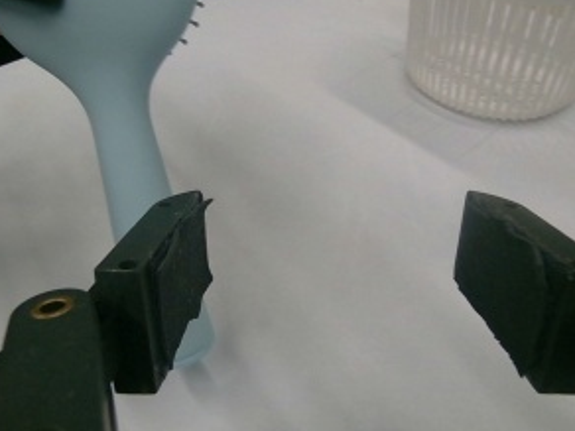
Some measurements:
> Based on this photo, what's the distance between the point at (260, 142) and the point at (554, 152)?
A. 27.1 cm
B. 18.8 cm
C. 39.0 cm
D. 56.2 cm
B
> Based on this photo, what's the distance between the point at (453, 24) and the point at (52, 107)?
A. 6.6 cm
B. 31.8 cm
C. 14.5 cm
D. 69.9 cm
B
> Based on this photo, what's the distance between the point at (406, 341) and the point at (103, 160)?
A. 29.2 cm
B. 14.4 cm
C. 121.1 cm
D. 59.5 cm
B
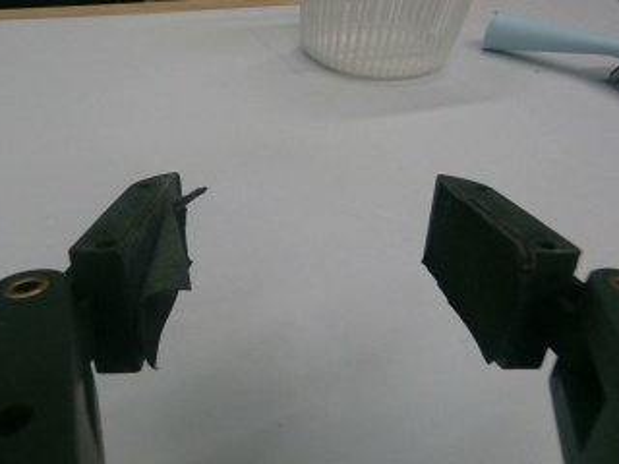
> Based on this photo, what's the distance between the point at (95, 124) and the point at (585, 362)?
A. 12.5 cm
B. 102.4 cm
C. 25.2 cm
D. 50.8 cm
C
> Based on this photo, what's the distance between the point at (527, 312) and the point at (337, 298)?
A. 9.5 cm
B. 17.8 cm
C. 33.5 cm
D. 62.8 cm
A
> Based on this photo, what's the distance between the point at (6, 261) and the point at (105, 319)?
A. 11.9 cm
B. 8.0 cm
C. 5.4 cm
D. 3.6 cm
A
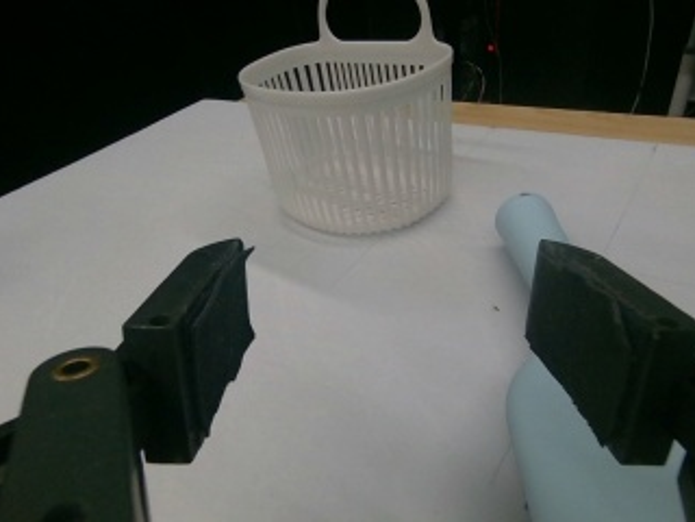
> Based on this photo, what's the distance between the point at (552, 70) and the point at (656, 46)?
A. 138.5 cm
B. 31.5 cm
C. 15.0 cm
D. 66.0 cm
B
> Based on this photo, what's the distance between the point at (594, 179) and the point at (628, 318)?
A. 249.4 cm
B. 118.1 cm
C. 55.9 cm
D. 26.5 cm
D
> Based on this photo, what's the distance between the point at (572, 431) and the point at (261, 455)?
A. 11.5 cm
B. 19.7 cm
A
